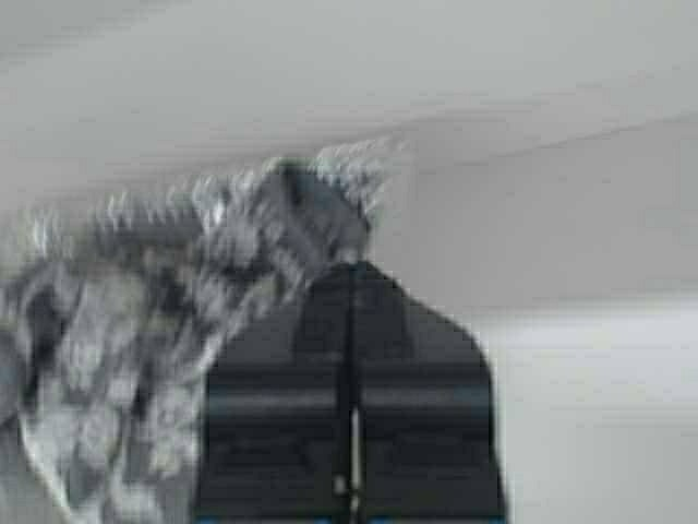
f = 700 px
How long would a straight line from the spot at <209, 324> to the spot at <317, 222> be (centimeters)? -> 7.5 cm.
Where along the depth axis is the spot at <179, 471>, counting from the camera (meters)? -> 0.303 m.
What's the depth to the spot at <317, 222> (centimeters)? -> 34.4 cm.
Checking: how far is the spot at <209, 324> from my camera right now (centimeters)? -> 35.0 cm.
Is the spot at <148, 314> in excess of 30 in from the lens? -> No.
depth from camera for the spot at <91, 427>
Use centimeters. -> 32.1 cm.
